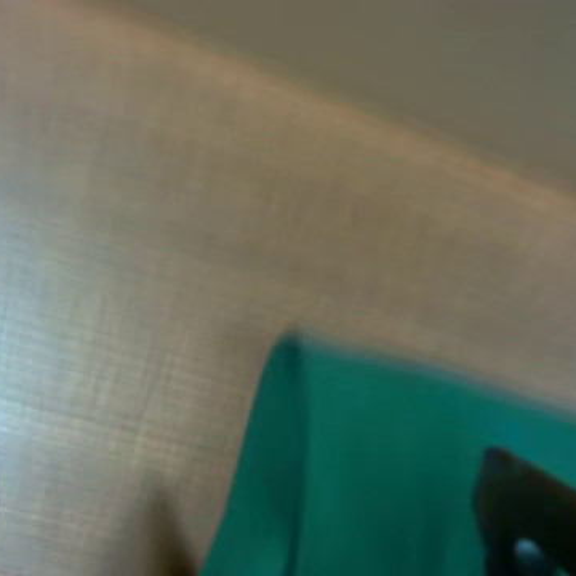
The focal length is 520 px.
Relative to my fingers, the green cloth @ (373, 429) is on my right.
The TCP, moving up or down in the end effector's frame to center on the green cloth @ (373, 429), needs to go 6.7 cm down.
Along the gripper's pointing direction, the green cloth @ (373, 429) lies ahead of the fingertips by 8.8 cm.
